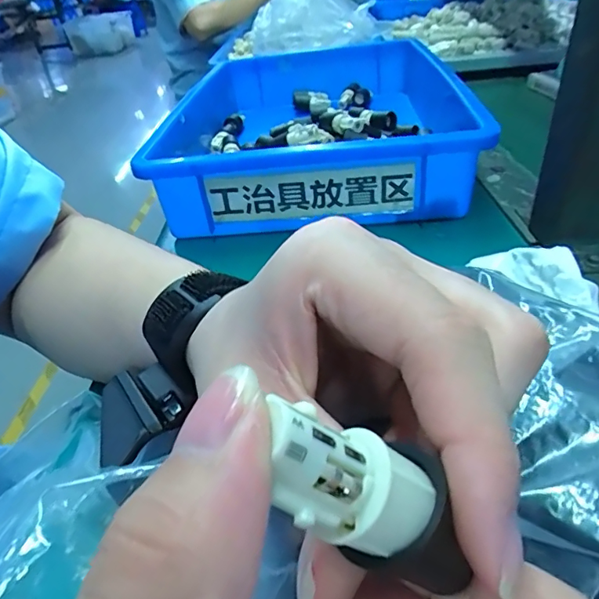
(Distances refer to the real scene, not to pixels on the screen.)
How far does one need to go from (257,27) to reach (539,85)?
0.621 metres

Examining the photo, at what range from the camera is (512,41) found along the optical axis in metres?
0.885

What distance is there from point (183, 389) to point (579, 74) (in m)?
0.345

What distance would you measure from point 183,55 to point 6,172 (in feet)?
3.711

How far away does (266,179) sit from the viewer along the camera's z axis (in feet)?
1.272

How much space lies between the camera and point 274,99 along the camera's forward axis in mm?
701

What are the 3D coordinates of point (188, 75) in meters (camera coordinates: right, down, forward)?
(-0.294, -0.593, 1.265)

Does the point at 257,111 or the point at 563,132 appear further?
the point at 257,111

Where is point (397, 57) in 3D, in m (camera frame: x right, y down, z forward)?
(0.134, -0.332, 0.656)

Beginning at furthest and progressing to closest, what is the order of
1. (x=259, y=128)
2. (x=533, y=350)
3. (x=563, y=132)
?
1. (x=259, y=128)
2. (x=563, y=132)
3. (x=533, y=350)

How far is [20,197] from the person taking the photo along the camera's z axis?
278 mm

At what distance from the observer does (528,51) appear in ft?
2.712

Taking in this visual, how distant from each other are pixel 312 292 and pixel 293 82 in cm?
67.6

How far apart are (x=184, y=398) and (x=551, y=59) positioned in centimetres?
88.6

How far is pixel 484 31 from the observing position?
82.7cm

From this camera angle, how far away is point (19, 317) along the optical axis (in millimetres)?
294

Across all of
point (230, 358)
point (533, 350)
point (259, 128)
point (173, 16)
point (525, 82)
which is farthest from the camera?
point (173, 16)

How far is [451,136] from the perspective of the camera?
355 mm

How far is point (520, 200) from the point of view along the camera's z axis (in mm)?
445

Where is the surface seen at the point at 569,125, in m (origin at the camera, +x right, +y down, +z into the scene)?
(0.244, -0.157, 0.432)

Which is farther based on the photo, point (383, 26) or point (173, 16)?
point (173, 16)

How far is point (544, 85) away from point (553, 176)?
0.271 meters
